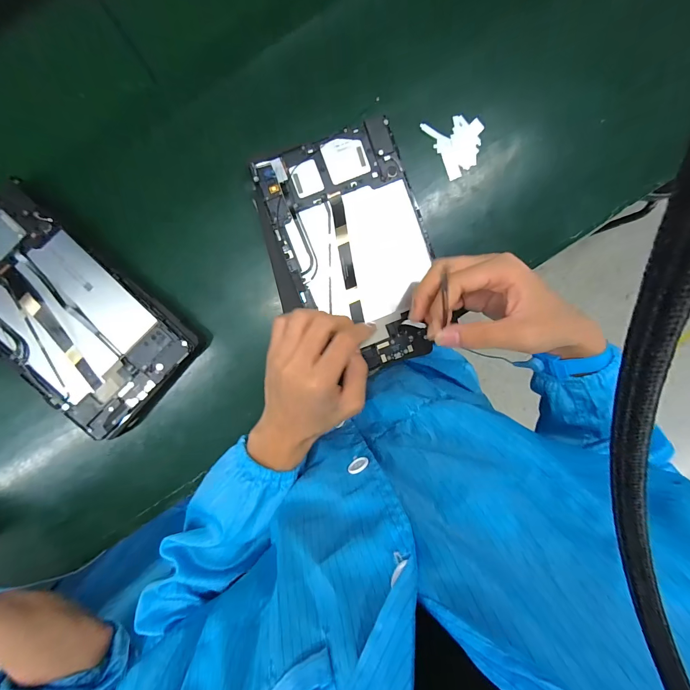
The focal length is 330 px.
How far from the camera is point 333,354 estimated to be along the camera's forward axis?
284 mm

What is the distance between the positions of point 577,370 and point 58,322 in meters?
0.518

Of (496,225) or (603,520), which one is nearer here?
(603,520)

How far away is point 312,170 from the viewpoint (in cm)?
33.9

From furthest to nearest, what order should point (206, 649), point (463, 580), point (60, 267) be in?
point (60, 267) → point (206, 649) → point (463, 580)

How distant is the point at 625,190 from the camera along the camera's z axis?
1.207 feet

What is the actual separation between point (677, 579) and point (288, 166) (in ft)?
1.344

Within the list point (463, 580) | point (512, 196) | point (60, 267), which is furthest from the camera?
point (512, 196)

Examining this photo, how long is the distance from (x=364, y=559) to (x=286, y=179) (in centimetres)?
34.0

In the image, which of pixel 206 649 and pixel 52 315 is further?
pixel 52 315

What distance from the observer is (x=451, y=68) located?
35.4cm

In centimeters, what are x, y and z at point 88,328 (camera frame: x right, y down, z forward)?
(-26.8, -1.8, 34.3)

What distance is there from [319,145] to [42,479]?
1.669 feet

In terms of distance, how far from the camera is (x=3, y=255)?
329 mm

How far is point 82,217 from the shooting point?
33.3 cm

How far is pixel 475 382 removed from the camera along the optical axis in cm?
54.3

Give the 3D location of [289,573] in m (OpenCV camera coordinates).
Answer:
(-0.037, 0.153, 0.219)

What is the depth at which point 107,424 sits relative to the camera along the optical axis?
1.164 ft

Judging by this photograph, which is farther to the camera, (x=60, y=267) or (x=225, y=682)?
(x=60, y=267)

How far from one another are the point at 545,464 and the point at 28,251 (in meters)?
0.504

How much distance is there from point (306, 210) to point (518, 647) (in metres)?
0.361

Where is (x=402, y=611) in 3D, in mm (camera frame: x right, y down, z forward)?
(29, 136, 167)

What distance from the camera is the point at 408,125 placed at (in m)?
0.357
